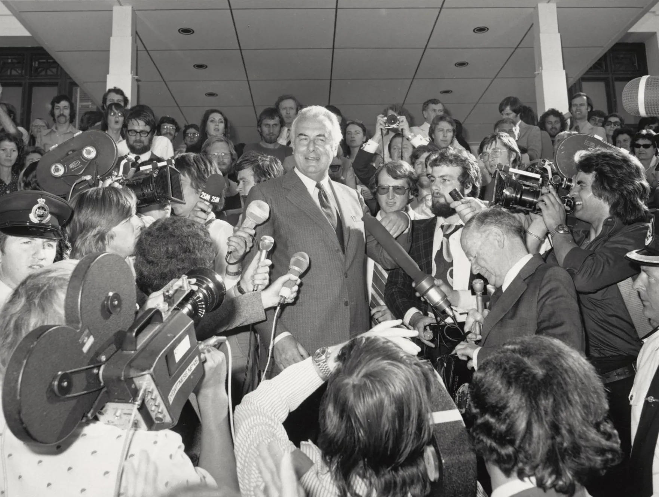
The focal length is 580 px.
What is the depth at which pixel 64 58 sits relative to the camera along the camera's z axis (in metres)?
6.26

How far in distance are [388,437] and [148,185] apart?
196 cm

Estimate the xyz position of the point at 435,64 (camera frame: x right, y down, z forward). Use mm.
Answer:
(1179, -2046, 6496)

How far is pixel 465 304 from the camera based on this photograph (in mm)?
2402

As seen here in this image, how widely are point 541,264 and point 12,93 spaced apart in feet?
24.6

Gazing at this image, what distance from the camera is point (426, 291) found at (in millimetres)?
2166

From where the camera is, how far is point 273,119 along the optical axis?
4.77 m

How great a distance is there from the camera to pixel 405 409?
1.04 m

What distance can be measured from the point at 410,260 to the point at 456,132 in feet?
9.29

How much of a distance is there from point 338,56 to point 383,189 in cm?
347

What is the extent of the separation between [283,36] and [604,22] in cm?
316

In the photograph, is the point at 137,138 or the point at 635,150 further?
the point at 635,150

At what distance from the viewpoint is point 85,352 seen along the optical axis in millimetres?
882

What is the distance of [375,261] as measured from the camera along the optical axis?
103 inches

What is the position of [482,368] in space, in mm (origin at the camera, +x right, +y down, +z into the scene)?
(323, 253, 1227)

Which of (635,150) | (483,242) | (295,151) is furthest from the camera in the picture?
(635,150)

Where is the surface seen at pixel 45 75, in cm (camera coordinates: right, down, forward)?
(-363, -221, 744)

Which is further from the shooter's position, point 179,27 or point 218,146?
point 179,27

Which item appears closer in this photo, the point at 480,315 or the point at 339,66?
the point at 480,315

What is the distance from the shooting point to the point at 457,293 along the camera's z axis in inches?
95.1

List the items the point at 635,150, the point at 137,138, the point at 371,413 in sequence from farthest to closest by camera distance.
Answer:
the point at 635,150, the point at 137,138, the point at 371,413

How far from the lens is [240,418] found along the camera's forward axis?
1.16 metres

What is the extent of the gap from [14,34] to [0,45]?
488 mm
